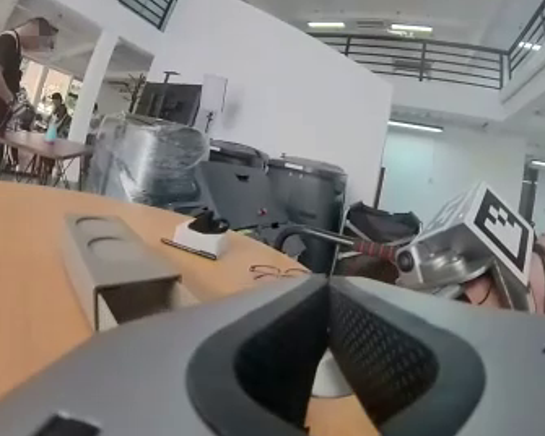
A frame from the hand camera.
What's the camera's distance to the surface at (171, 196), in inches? 66.8 inches from the camera.
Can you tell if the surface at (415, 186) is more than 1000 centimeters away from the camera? No
